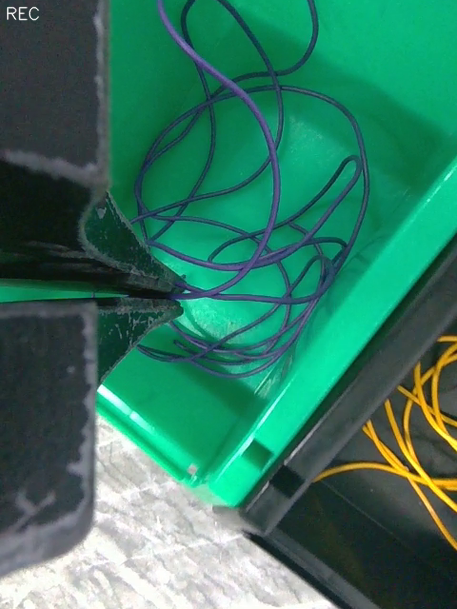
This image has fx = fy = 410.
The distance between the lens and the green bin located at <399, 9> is 10.6 centimeters.
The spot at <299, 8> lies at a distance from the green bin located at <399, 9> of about 4.4 centimeters.
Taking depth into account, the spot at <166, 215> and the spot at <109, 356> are 11.5 centimeters apart.
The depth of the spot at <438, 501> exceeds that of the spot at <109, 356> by 8.7 centimeters.
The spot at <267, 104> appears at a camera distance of 17.0 centimeters.
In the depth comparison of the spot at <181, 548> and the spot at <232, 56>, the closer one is the spot at <232, 56>.
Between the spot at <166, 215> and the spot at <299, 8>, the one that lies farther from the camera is the spot at <166, 215>.
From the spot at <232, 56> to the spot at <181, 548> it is 23.0 centimeters.
